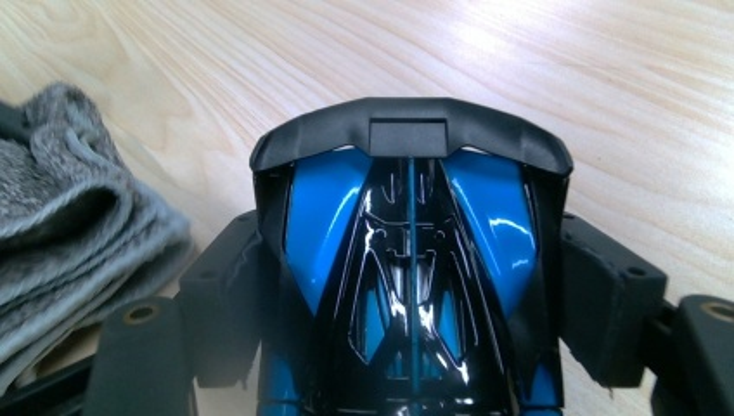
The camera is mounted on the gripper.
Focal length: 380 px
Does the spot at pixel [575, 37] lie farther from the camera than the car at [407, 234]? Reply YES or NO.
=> YES.
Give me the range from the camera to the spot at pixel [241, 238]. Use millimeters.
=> 78 mm.
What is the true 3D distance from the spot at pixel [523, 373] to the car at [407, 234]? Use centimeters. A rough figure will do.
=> 3 cm.
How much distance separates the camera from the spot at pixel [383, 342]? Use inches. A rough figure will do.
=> 3 in.
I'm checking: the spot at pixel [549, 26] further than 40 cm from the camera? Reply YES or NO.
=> NO.
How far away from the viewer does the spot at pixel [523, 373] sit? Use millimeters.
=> 68 mm.
